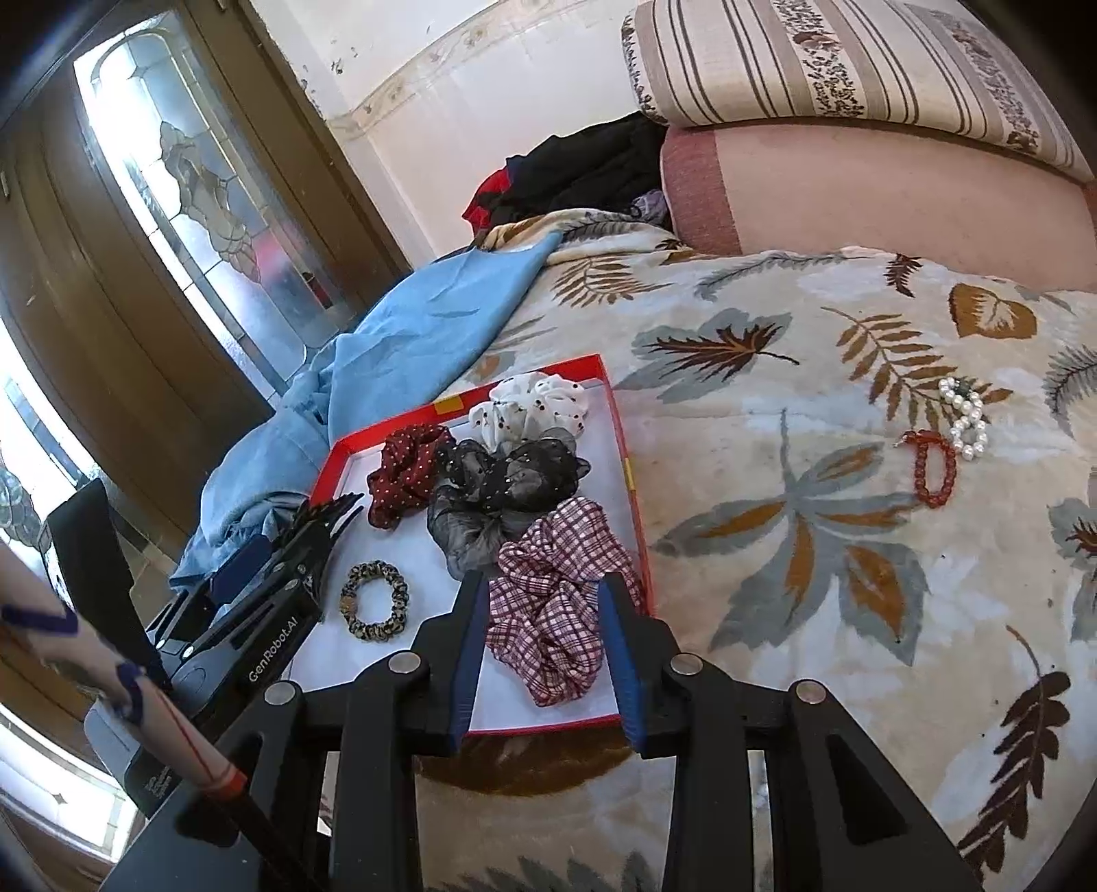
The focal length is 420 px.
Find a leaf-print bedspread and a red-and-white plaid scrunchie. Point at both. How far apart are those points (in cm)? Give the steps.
Leaf-print bedspread: at (771, 379), depth ≈ 27.1 cm
Red-and-white plaid scrunchie: at (542, 627), depth ≈ 18.0 cm
Gap in the image plane ≈ 21.8 cm
Depth gap = 27.1 − 18.0 = 9.1 cm
Total distance = √(gap in the image plane² + depth gap²) = √(21.8² + 9.1²) = 23.6 cm
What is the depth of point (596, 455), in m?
0.284
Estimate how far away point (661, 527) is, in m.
0.235
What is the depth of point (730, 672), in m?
0.164
